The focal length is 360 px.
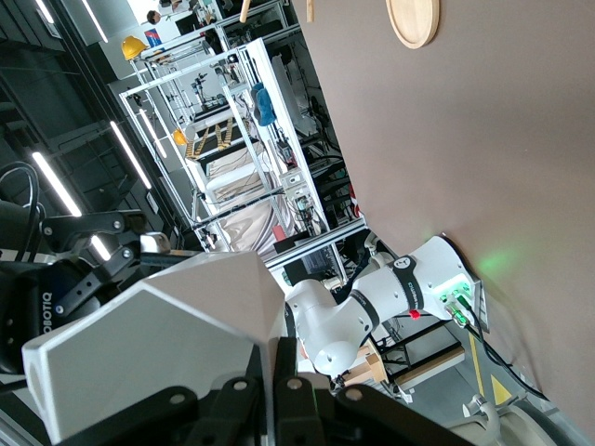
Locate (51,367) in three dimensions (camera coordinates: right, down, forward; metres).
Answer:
(-0.098, 0.056, 0.141)

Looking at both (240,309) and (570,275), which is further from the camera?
(570,275)

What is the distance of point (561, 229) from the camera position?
1.602 ft

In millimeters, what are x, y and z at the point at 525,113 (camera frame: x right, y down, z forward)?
(294, -144, 463)

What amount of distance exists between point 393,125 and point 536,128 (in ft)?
1.422

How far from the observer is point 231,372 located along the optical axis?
0.181m

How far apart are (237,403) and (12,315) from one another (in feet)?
0.652

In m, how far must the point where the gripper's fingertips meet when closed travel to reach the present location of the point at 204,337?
0.040

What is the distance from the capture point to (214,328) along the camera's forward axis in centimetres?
18.3

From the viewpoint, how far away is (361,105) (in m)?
1.023

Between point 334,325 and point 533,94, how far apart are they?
52.4 centimetres

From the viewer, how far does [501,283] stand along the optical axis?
2.287ft

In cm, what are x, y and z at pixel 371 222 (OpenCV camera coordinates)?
(29.0, -0.8, 146.4)

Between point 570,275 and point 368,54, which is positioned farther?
point 368,54

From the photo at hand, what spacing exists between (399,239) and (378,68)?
22.84 inches

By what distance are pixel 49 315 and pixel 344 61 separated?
3.169 ft

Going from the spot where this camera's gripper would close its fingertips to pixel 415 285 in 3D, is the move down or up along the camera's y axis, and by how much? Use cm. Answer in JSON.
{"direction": "down", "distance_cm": 7.6}

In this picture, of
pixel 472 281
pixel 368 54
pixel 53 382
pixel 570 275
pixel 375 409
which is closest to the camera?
pixel 375 409

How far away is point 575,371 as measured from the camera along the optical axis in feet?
1.939

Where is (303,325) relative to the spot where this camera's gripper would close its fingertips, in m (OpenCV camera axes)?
(0.019, 0.157, 0.607)

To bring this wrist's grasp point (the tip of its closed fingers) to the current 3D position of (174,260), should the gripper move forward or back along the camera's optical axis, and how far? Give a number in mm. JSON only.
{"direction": "forward", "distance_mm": 78}

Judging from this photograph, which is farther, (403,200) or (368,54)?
(403,200)

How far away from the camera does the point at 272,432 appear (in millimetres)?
124

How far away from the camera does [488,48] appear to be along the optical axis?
478 mm

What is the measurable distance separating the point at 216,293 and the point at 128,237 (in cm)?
12.6

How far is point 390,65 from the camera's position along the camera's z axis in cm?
75.4

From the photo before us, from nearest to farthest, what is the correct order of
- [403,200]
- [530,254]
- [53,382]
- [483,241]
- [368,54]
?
[53,382], [530,254], [483,241], [368,54], [403,200]
